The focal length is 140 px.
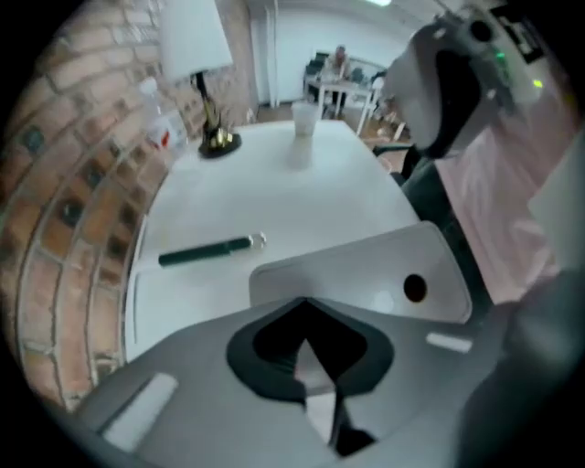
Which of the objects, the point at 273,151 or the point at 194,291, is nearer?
the point at 194,291

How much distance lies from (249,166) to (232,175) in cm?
4.3

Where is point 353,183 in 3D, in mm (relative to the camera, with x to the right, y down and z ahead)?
(119, -105, 269)

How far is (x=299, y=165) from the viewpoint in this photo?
0.937ft

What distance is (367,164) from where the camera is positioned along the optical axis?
30.6 centimetres

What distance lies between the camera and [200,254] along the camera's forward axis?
16.3 cm

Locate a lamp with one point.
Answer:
[197,55]

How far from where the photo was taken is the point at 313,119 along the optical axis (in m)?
0.30

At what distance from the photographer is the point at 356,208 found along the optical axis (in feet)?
0.78

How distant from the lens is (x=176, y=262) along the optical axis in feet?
0.51

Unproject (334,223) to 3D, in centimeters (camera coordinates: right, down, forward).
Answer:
(6.1, -1.6, 22.0)

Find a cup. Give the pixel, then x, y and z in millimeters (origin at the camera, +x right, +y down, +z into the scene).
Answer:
(304, 120), at (21, -296, 300)

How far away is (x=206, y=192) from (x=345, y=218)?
0.27 metres

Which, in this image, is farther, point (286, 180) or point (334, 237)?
point (286, 180)

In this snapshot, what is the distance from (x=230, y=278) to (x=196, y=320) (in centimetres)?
7.5

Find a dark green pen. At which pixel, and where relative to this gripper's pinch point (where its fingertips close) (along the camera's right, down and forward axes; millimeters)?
(206, 250), offset (-131, -29, 56)

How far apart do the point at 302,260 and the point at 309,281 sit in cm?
2.3

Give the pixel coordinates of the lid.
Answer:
(366, 273)

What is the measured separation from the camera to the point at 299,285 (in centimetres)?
12.5

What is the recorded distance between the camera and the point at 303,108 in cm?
27.7
